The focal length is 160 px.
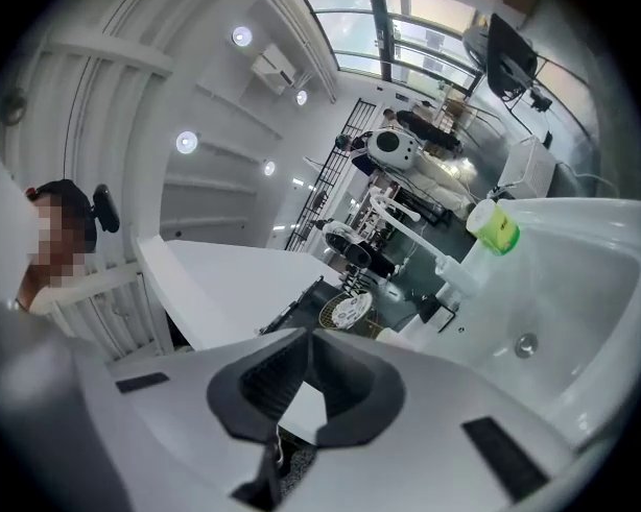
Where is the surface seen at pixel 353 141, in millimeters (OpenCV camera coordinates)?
(324, -1090, 1297)

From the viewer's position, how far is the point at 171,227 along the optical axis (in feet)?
13.45

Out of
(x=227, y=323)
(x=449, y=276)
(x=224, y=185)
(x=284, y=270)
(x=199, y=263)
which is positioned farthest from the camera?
(x=224, y=185)

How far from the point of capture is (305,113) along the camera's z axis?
5285mm

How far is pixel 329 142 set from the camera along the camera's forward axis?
5584 mm

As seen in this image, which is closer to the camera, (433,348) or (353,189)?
(433,348)

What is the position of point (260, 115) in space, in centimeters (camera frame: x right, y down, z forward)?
(-198.7, -483.4, 408.7)

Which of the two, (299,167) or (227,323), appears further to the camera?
(299,167)

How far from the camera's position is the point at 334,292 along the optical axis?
2.13 m

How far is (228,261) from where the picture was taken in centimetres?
269.5

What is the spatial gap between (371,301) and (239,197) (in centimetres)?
666.6

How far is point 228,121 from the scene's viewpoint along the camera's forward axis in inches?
134.99

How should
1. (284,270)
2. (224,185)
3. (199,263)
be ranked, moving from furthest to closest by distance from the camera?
(224,185) > (284,270) > (199,263)

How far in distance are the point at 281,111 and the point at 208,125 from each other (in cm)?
285.3

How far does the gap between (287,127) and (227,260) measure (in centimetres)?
599.2

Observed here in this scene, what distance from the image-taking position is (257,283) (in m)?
2.47

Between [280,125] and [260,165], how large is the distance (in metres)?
1.80

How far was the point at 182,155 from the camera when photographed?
3137mm

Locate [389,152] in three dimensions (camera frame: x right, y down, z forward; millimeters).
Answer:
(574, -839, 1102)

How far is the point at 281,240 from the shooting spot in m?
8.32

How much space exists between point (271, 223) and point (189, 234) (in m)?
3.92

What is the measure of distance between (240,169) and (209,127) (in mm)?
2095
